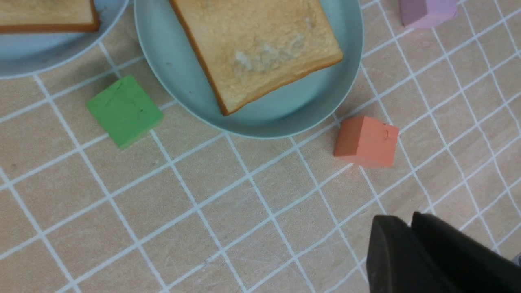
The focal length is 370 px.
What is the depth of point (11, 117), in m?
0.248
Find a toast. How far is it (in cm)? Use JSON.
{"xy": [263, 41], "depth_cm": 29.1}
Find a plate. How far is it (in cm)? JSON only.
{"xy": [294, 108], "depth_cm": 31.5}
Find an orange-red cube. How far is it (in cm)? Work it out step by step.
Position in the image: (368, 136)
Opposite edges: (339, 134), (394, 149)
Apparent size = √((394 - 339)² + (149 - 134)²) = 57 px
Physical size ≈ 4.8 cm
Distance from the camera = focal length × physical size / apparent size = 370 × 4.8 / 57 = 31.2 cm
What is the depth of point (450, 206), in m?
0.364
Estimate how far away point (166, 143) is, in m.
0.280
